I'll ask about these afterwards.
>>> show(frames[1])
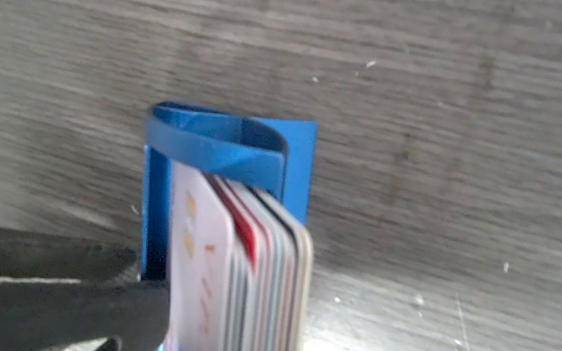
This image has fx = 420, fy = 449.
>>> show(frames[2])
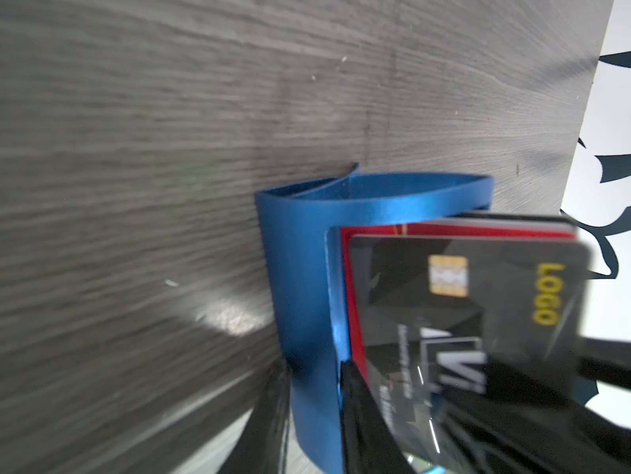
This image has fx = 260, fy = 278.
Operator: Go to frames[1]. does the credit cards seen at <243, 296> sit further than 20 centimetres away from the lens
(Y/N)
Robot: N
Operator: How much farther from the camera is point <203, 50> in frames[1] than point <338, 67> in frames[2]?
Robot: 3.0 centimetres
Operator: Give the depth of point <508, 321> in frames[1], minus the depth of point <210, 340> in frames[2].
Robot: 3.8 centimetres
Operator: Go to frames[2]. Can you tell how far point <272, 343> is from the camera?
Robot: approx. 9.4 centimetres
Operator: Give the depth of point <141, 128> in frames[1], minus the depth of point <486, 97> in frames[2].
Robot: -4.0 centimetres
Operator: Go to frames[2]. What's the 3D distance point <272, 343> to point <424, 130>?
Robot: approx. 11.0 centimetres
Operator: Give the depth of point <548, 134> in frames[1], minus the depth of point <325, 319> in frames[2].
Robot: 2.7 centimetres
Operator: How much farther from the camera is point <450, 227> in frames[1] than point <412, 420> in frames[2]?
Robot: 2.3 centimetres
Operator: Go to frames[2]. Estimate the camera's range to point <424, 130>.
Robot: approx. 12.5 centimetres
